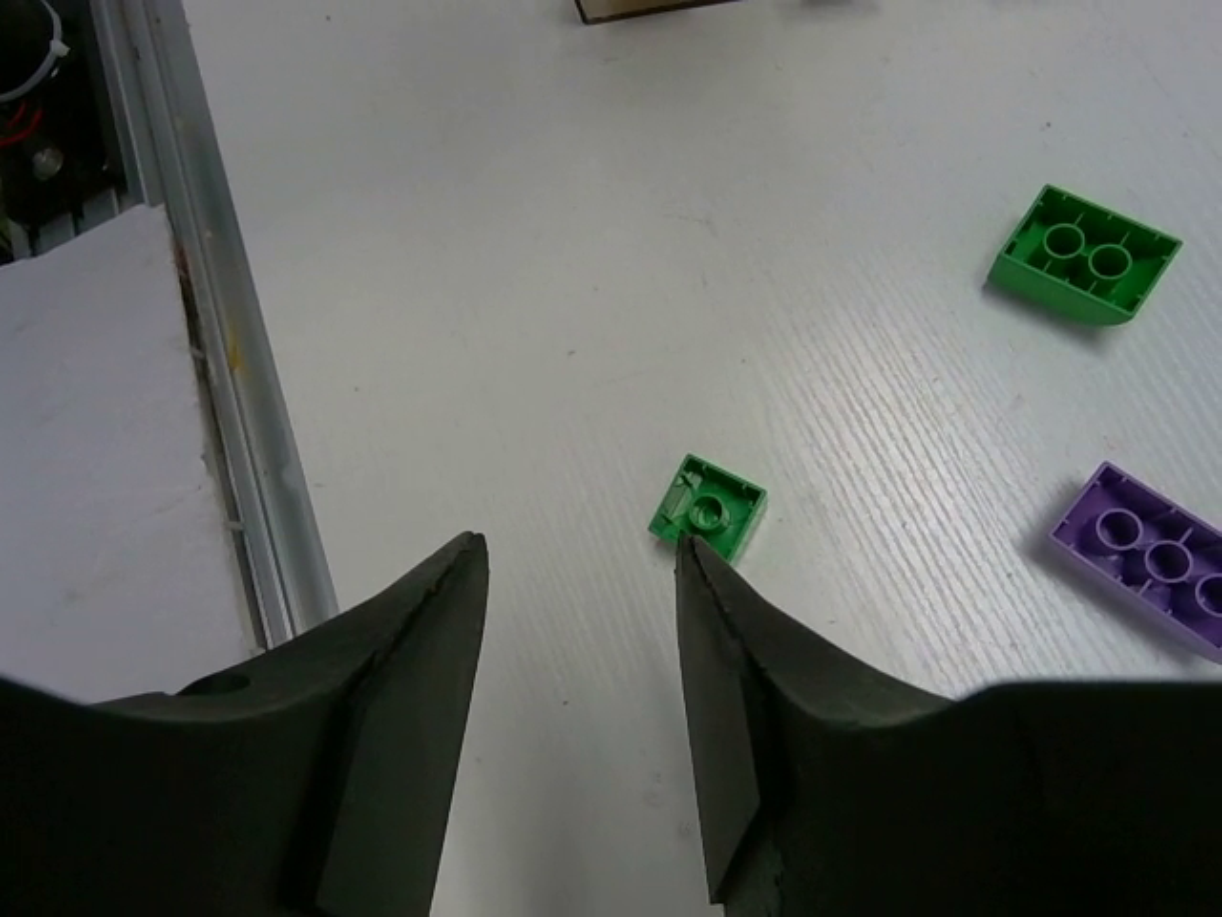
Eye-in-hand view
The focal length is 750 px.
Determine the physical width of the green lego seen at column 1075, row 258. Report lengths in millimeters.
about 48 millimeters
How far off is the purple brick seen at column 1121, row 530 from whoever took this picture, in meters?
about 0.239 meters
